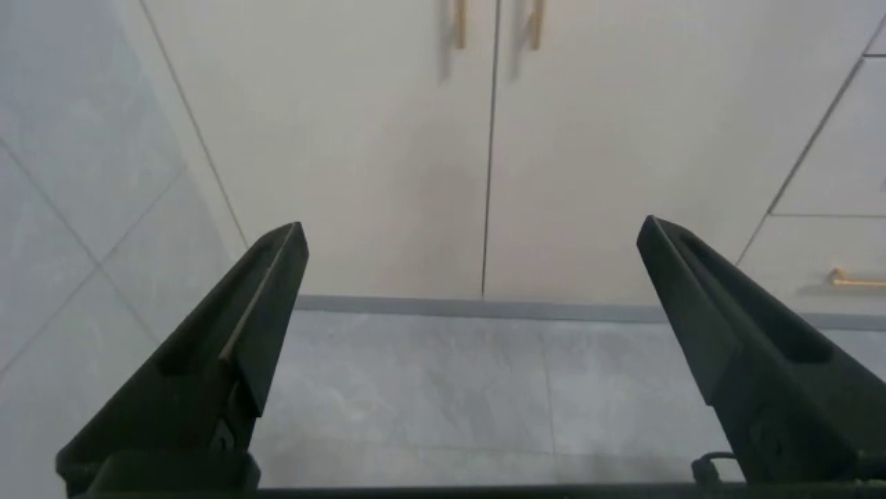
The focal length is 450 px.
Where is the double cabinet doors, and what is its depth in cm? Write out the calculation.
Location: (483, 139)
Endpoints: (208, 152), (799, 152)
Apparent size = 799 - 208 = 591 px
True size ~ 79.4 cm
Distance from the camera = focal length * true size / apparent size = 450 * 79.4 / 591 = 60.5 cm
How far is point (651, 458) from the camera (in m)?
0.703
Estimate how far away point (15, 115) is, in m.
0.399
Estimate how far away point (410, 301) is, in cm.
84.8
